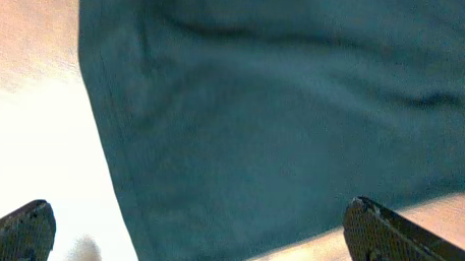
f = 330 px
Measured at the fingertips, my distance to the garment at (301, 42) is 25.9 cm.
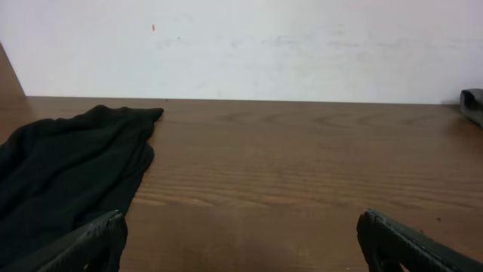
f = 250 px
Measured at the fingertips, my distance to the garment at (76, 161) is 34.4 cm.
